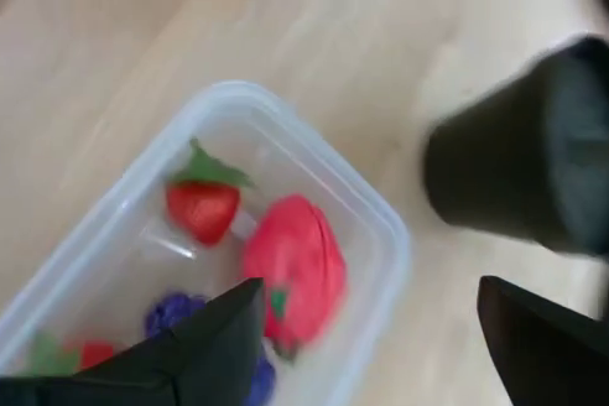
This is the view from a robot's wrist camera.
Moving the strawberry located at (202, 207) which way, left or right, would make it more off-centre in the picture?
Left
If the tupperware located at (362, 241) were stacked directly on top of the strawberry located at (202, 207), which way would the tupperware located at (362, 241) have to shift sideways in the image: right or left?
Left
